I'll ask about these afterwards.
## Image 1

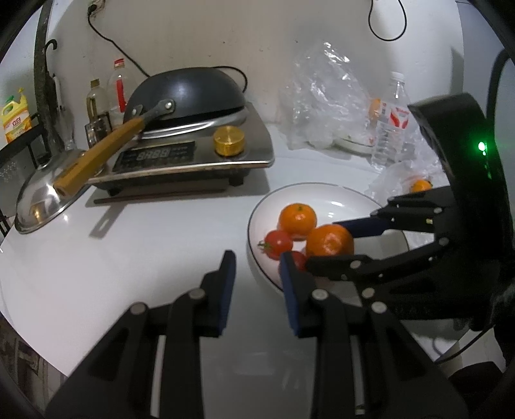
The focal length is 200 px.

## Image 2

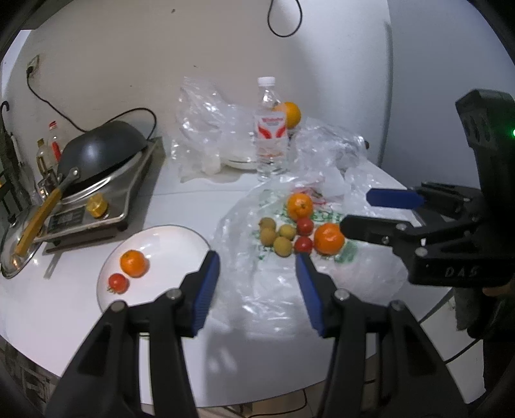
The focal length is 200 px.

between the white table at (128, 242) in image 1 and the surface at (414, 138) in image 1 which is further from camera the surface at (414, 138) in image 1
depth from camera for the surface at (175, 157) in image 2 approximately 41.0 cm
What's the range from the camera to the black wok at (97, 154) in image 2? approximately 33.2 cm
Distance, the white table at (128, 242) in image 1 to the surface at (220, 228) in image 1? approximately 12.1 cm
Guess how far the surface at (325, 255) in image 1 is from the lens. approximately 15.3 cm
